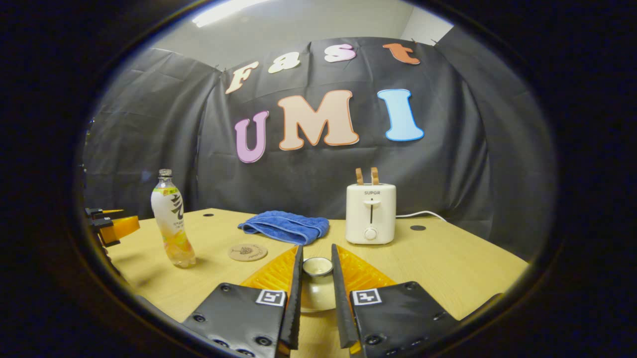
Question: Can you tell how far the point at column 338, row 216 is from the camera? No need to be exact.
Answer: Around 69 centimetres.

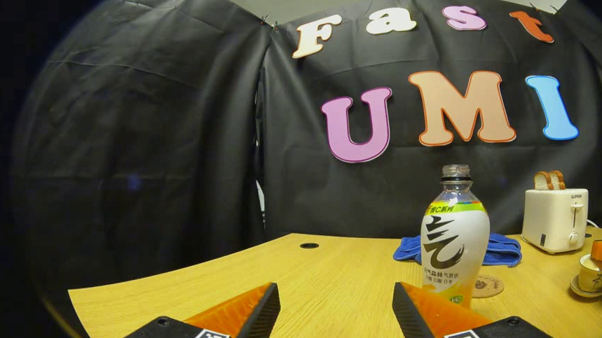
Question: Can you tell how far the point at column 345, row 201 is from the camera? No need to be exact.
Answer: Around 82 centimetres.

